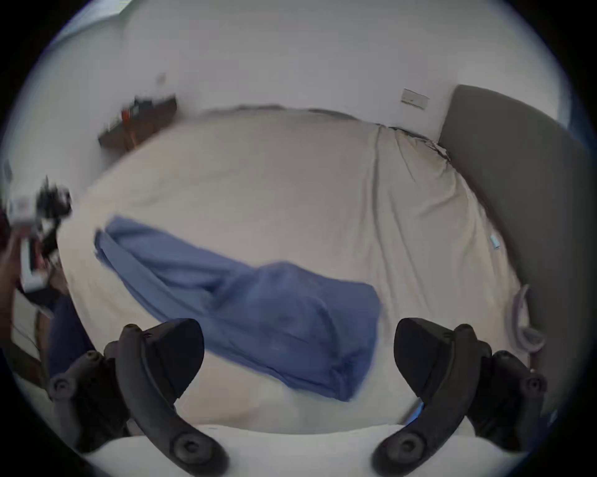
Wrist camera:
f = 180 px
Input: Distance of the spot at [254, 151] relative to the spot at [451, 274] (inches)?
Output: 27.4in
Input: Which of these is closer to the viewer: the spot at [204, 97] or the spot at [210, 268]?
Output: the spot at [210, 268]
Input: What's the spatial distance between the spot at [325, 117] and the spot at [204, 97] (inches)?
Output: 42.8in
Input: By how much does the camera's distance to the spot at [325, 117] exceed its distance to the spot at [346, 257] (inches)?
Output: 24.7in
